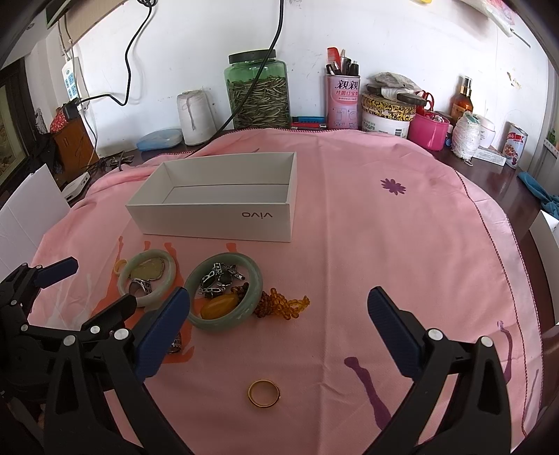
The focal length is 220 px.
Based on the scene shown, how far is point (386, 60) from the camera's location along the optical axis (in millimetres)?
283

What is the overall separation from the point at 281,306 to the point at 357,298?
2.44 inches

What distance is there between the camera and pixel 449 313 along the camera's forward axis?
0.421ft

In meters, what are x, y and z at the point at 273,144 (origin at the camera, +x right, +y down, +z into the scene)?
(-0.007, -0.142, 0.341)

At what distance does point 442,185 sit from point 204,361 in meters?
0.34

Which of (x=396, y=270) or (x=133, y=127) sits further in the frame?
(x=133, y=127)

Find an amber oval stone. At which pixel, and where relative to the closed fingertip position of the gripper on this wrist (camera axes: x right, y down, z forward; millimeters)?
[219,305], offset (-44, 19, 18)

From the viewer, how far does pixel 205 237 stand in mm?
216

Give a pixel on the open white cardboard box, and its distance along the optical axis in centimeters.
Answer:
(224,224), 19.6 centimeters

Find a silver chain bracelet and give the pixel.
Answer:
(218, 278)

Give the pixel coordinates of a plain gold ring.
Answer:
(264, 393)

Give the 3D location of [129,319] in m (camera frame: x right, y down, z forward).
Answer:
(-0.138, 0.084, 0.152)

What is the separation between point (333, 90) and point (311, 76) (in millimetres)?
73

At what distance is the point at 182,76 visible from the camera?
13.79 inches

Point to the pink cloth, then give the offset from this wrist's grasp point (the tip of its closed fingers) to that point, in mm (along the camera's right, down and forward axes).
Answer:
(385, 245), offset (101, -21, 56)

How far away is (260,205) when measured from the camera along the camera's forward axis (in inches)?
6.85

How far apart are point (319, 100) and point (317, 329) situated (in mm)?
419

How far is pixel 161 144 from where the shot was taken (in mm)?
423

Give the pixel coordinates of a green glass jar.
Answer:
[258, 92]

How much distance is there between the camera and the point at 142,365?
53mm

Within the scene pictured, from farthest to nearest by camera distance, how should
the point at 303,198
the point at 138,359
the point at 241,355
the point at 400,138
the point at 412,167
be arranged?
the point at 400,138
the point at 412,167
the point at 303,198
the point at 241,355
the point at 138,359

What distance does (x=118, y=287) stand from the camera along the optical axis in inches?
6.58

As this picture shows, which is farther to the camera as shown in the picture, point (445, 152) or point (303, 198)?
point (445, 152)
